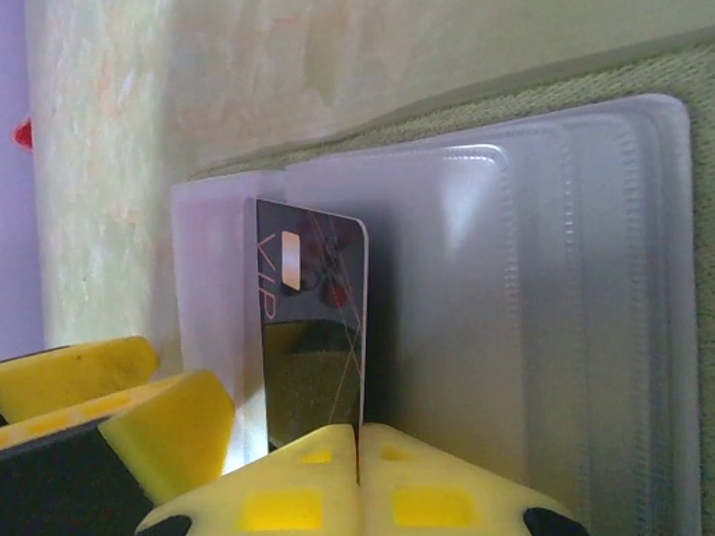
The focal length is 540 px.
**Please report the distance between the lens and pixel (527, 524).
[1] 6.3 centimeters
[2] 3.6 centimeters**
[1]

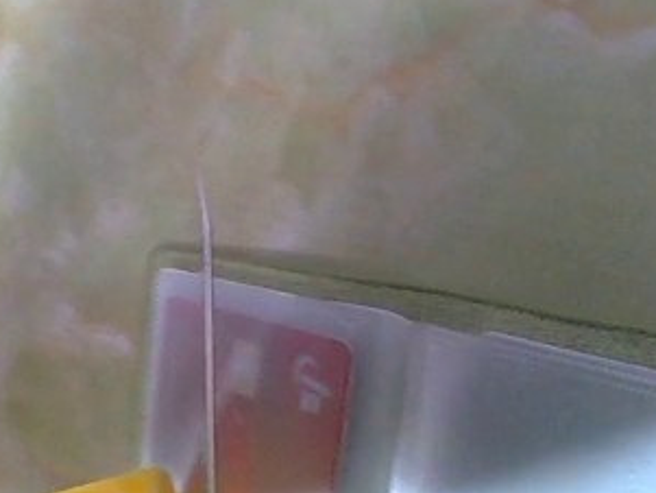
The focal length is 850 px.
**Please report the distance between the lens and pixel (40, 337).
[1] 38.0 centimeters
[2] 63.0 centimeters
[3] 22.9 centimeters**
[3]

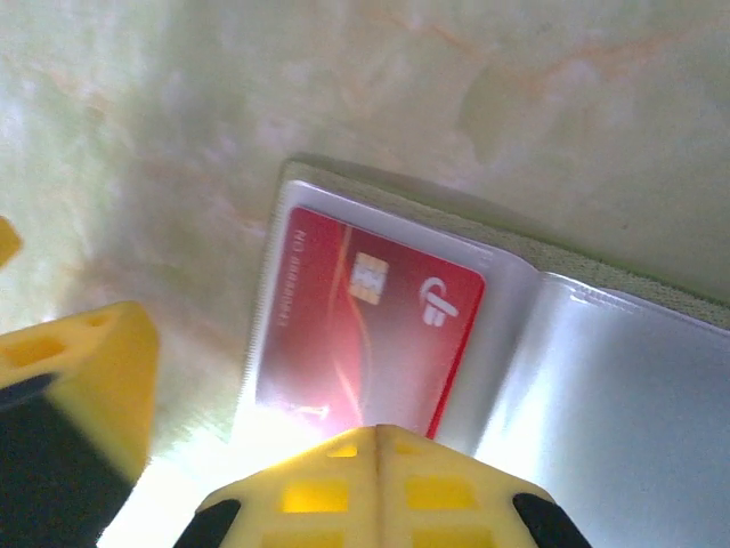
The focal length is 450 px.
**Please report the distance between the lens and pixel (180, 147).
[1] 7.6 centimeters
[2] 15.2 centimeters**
[2]

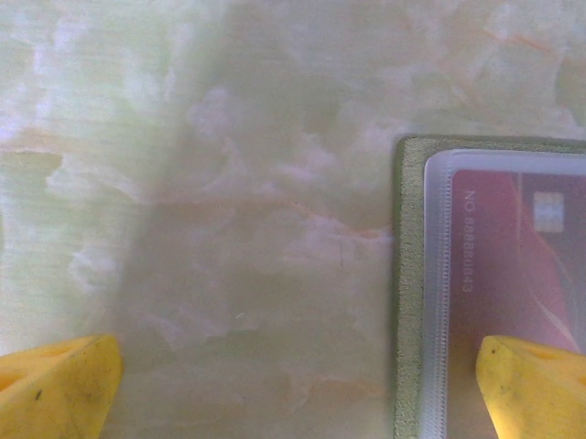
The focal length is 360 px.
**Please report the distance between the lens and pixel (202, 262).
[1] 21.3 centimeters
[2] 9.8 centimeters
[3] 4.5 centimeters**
[2]

